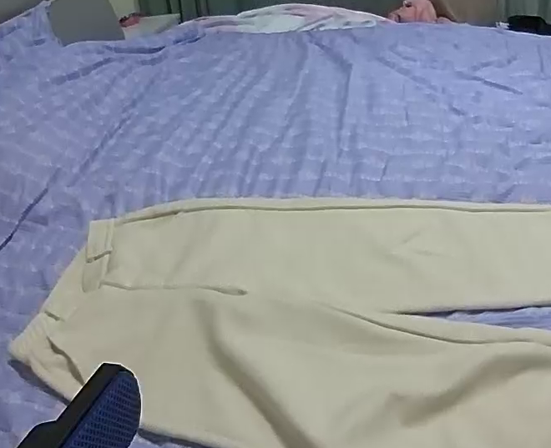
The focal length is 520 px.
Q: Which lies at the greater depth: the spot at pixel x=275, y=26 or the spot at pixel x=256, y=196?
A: It's the spot at pixel x=275, y=26.
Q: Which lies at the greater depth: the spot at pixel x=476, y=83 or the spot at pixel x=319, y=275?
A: It's the spot at pixel x=476, y=83.
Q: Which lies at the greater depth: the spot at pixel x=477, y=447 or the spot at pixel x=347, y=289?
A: It's the spot at pixel x=347, y=289.
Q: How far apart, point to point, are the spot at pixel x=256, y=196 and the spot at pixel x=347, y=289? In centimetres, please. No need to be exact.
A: It comes to 27 centimeters.
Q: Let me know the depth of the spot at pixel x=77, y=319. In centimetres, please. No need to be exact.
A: It's about 68 centimeters away.
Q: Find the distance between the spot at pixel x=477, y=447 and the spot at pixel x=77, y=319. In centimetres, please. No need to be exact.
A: About 54 centimeters, straight-line.
